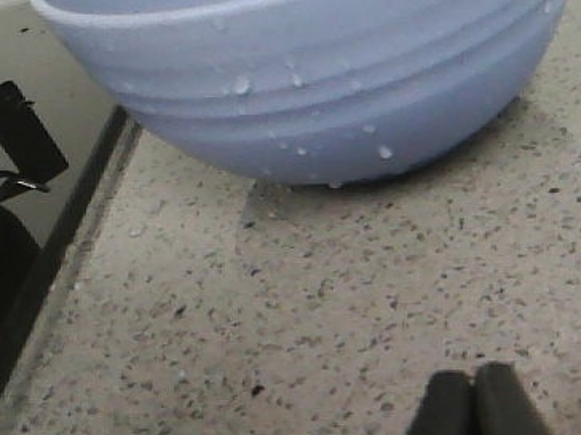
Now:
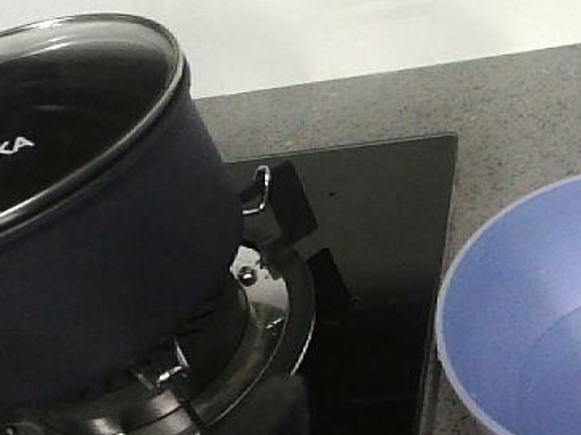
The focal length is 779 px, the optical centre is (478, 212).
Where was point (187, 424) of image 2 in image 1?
out of view
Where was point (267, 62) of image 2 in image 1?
out of view
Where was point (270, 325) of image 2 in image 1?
out of view
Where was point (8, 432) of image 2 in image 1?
out of view
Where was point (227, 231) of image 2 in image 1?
out of view
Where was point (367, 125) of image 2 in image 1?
out of view
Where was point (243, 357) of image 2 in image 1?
out of view
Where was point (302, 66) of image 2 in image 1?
out of view
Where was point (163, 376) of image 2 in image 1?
out of view
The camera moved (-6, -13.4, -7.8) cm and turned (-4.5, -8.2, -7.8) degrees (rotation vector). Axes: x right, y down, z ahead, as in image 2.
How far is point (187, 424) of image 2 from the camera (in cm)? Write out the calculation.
In image 1: out of view, so can't triangulate
Depth ~ 35.6 cm
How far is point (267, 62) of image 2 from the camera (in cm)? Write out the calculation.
In image 1: out of view, so can't triangulate
Depth ~ 60.3 cm
